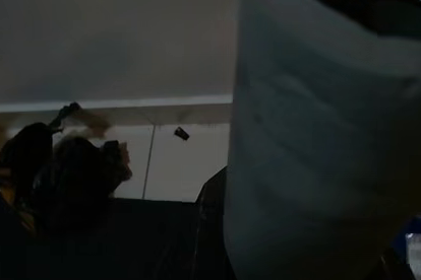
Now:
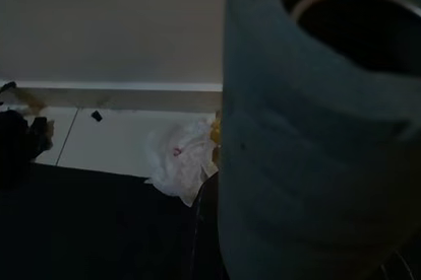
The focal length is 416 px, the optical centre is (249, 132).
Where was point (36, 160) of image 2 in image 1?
[115, 194]
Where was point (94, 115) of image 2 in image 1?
[177, 132]
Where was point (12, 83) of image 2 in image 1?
[75, 105]
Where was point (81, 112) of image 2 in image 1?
[160, 129]
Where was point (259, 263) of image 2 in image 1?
on the gripper
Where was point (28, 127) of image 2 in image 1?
[102, 154]
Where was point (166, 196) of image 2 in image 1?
hidden
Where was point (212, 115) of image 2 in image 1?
hidden
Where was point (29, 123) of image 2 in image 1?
[101, 149]
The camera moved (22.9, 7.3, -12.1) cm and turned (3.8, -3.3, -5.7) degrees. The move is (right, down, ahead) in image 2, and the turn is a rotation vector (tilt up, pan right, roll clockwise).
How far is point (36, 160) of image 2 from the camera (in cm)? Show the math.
In image 1: (115, 194)
Lens distortion: small
With the camera's turn undone = (115, 194) rotated by (-3.8, 3.3, 5.7) degrees = (133, 209)
Parallax in x = 133 − 36 = 97 px
Pixels from centre = 133 − 249 = -116 px
Depth = (focal length × move right − pixels from centre × move ahead) ÷ parallax = (416 × 22.9 − (-116) × (-12.1)) ÷ 97 = (9526.4 − 1403.6) ÷ 97 = 8122.8 ÷ 97 = 83.7 cm
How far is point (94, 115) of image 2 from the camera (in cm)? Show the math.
In image 1: (177, 132)
Lens distortion: small
With the camera's turn undone = (177, 132) rotated by (-3.8, 3.3, 5.7) degrees = (200, 154)
Parallax in x = 200 − 94 = 106 px
Pixels from centre = 200 − 249 = -49 px
Depth = (focal length × move right − pixels from centre × move ahead) ÷ parallax = (416 × 22.9 − (-49) × (-12.1)) ÷ 106 = (9526.4 − 592.9) ÷ 106 = 8933.5 ÷ 106 = 84.3 cm
